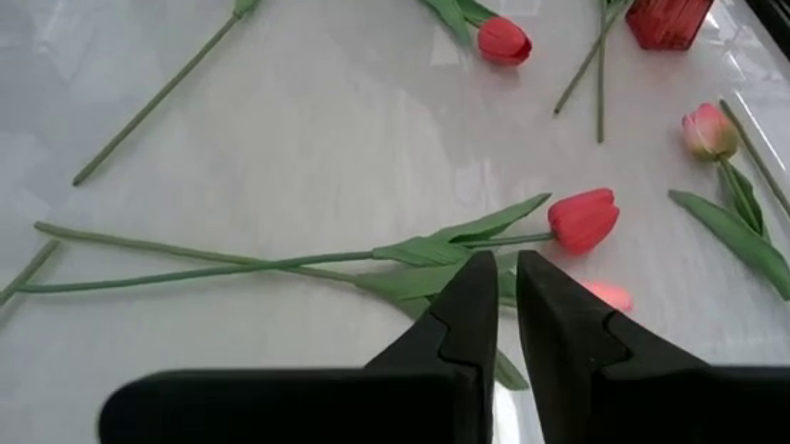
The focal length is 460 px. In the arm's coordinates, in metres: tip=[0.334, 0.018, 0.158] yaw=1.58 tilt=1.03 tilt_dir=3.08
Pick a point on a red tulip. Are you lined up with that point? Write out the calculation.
Red tulip: pixel (585, 213)
Going straight down, the gripper lands at: (447, 422)
Offset right in the image ≈ 0.079 m
Offset up in the image ≈ 0.113 m
Image right, in the arm's axes = (cos(yaw), sin(yaw)) = (cos(1.58), sin(1.58)) = (-0.009, 1.000)
Image up, in the arm's axes = (-sin(yaw), cos(yaw)) = (-1.000, -0.009)
Move = offset right * image right + offset up * image up = 0.079 * (-0.009, 1.000) + 0.113 * (-1.000, -0.009) = (-0.114, 0.078) m
Target = tip + move = (0.334, 0.018) + (-0.114, 0.078) = (0.220, 0.096) m
Length of the move = sqrt((-0.114)^2 + 0.078^2) = 0.138 m
Lined up (within 0.02 m)? 0.138 >= 0.02, so no
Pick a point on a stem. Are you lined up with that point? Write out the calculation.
Stem: pixel (131, 126)
Going straight down, the gripper lands at: (447, 422)
Offset right in the image ≈ -0.226 m
Offset up in the image ≈ 0.178 m
Image right, in the arm's axes = (cos(yaw), sin(yaw)) = (cos(1.58), sin(1.58)) = (-0.009, 1.000)
Image up, in the arm's axes = (-sin(yaw), cos(yaw)) = (-1.000, -0.009)
Move = offset right * image right + offset up * image up = -0.226 * (-0.009, 1.000) + 0.178 * (-1.000, -0.009) = (-0.176, -0.228) m
Target = tip + move = (0.334, 0.018) + (-0.176, -0.228) = (0.158, -0.210) m
Length of the move = sqrt((-0.176)^2 + (-0.228)^2) = 0.288 m
Lined up (within 0.02 m)? 0.288 >= 0.02, so no
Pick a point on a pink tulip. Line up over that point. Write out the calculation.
Pink tulip: pixel (710, 136)
Going straight down, the gripper lands at: (447, 422)
Offset right in the image ≈ 0.191 m
Offset up in the image ≈ 0.196 m
Image right, in the arm's axes = (cos(yaw), sin(yaw)) = (cos(1.58), sin(1.58)) = (-0.009, 1.000)
Image up, in the arm's axes = (-sin(yaw), cos(yaw)) = (-1.000, -0.009)
Move = offset right * image right + offset up * image up = 0.191 * (-0.009, 1.000) + 0.196 * (-1.000, -0.009) = (-0.198, 0.189) m
Target = tip + move = (0.334, 0.018) + (-0.198, 0.189) = (0.136, 0.207) m
Length of the move = sqrt((-0.198)^2 + 0.189^2) = 0.274 m
Lined up before the move (within 0.02 m)? 0.274 >= 0.02, so no
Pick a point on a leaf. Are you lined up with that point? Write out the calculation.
Leaf: pixel (746, 243)
Going straight down, the gripper lands at: (447, 422)
Offset right in the image ≈ 0.201 m
Offset up in the image ≈ 0.115 m
Image right, in the arm's axes = (cos(yaw), sin(yaw)) = (cos(1.58), sin(1.58)) = (-0.009, 1.000)
Image up, in the arm's axes = (-sin(yaw), cos(yaw)) = (-1.000, -0.009)
Move = offset right * image right + offset up * image up = 0.201 * (-0.009, 1.000) + 0.115 * (-1.000, -0.009) = (-0.117, 0.200) m
Target = tip + move = (0.334, 0.018) + (-0.117, 0.200) = (0.217, 0.218) m
Length of the move = sqrt((-0.117)^2 + 0.200^2) = 0.232 m
Lined up (within 0.02 m)? 0.232 >= 0.02, so no
